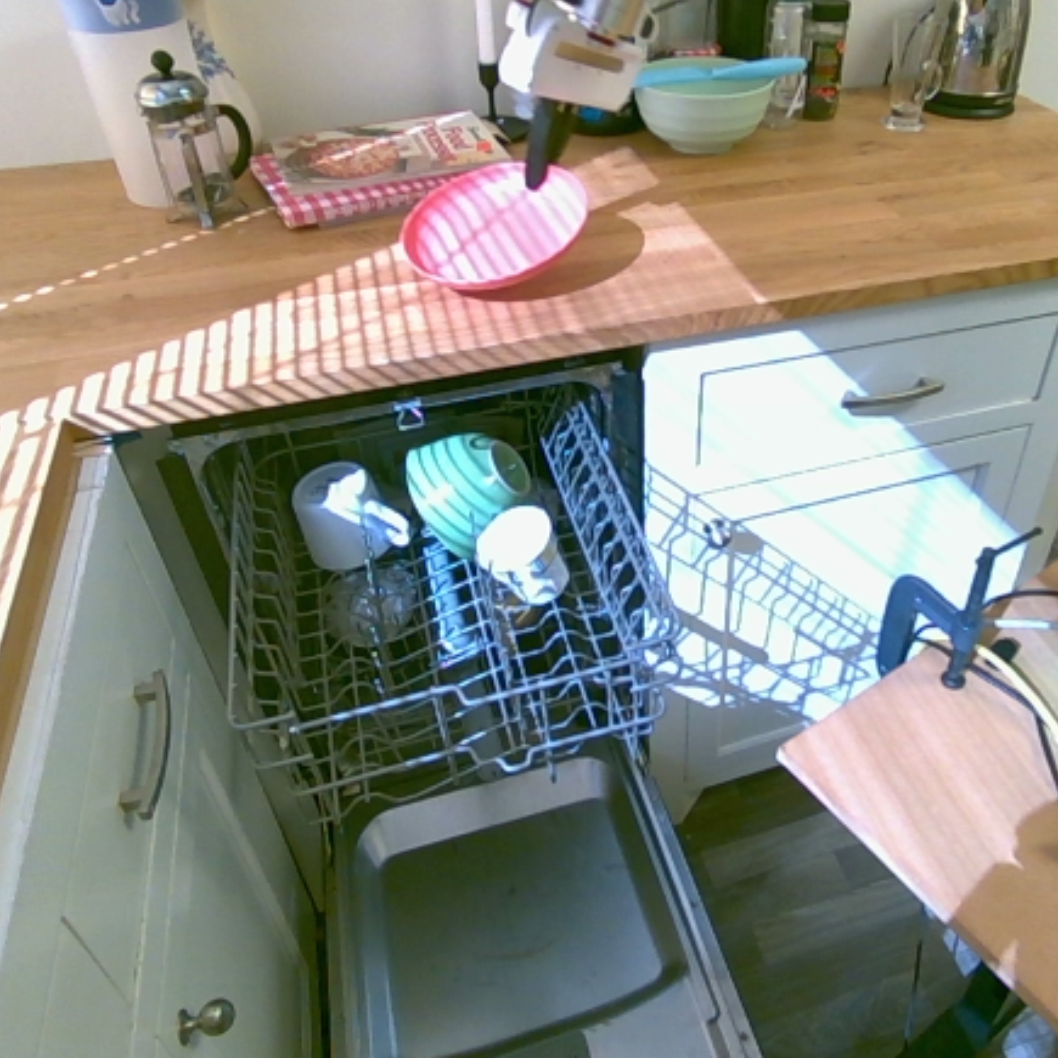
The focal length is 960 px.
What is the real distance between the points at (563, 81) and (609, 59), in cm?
8.3
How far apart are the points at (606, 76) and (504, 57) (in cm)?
14.4
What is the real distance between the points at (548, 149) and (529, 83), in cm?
10.1
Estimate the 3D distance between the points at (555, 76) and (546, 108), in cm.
5.2
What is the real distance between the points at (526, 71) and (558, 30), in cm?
5.0
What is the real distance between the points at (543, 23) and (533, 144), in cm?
14.3
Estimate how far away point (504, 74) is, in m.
0.91
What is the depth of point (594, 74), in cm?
98.4
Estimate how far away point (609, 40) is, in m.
0.95
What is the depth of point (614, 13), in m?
0.92
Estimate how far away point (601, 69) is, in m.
0.99
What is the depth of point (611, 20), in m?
0.93
